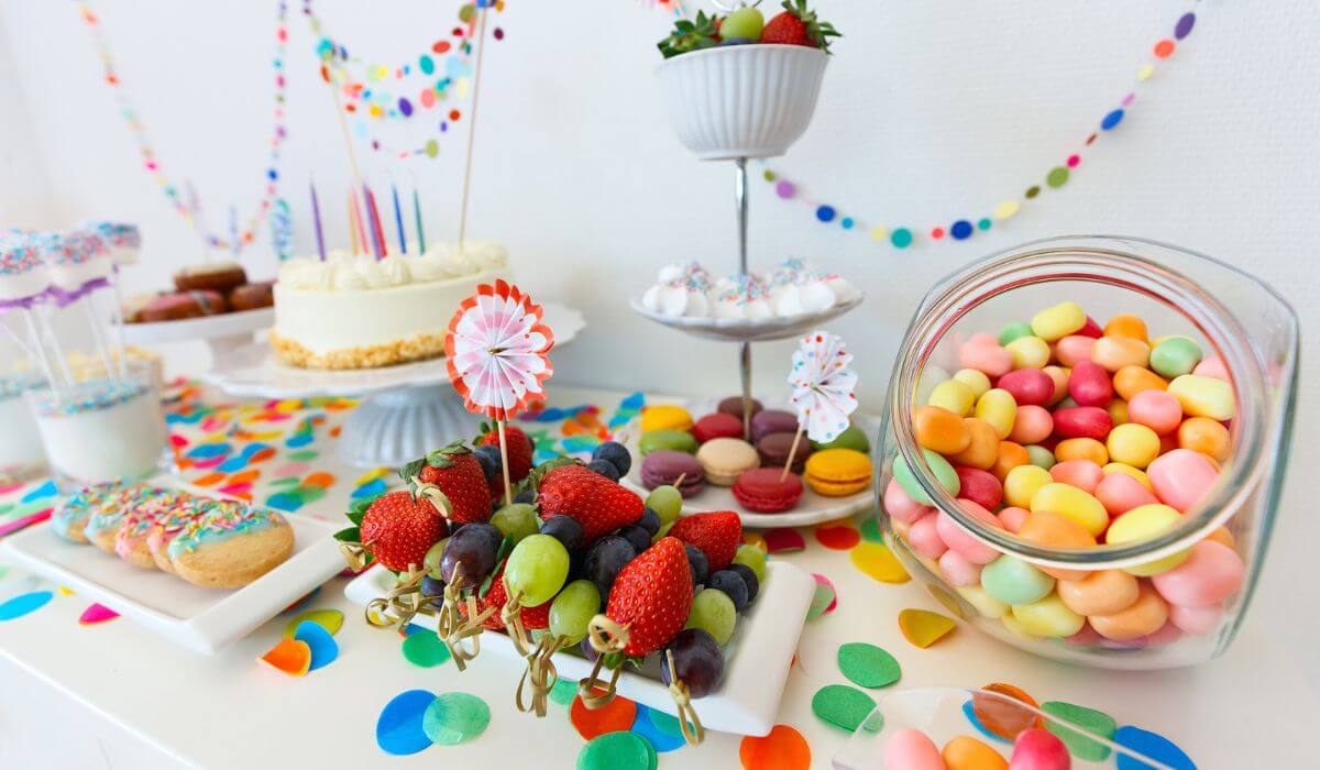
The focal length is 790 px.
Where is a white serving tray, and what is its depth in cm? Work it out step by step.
Location: (744, 652)
Opposite edges: (343, 593), (791, 660)
Size in the image = √((791 - 343)² + (660 - 593)²) = 453 px
Real size ≈ 20.1 cm
Distance from the camera = focal length × real size / size in the image = 790 × 20.1 / 453 = 35.1 cm
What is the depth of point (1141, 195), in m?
0.52
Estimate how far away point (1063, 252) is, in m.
0.36
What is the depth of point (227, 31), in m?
0.84
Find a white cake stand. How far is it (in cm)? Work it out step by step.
Location: (387, 393)
Opposite edges: (207, 382), (585, 323)
Size in the image = √((585 - 207)² + (382 - 323)²) = 383 px
Real size ≈ 29.9 cm
Distance from the camera = focal length × real size / size in the image = 790 × 29.9 / 383 = 61.7 cm
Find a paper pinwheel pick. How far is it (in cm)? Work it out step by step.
Location: (497, 354)
Opposite edges: (497, 281), (506, 499)
Size in the image = √((506 - 497)² + (499 - 281)²) = 218 px
Real size ≈ 10.5 cm
Distance from the camera = focal length × real size / size in the image = 790 × 10.5 / 218 = 38.1 cm
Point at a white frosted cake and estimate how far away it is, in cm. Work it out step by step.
Location: (376, 305)
Opposite edges: (271, 331), (508, 271)
Size in the image = √((508 - 271)² + (331 - 271)²) = 244 px
Real size ≈ 18.8 cm
Distance from the camera = focal length × real size / size in the image = 790 × 18.8 / 244 = 60.9 cm
